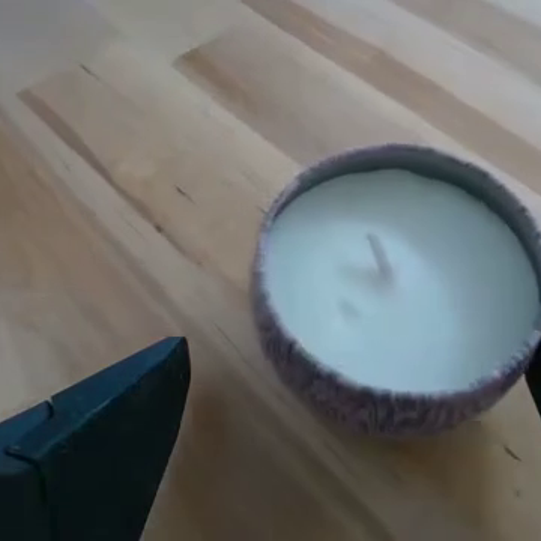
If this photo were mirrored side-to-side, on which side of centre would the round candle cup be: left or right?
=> left
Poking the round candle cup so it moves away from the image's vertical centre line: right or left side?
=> left
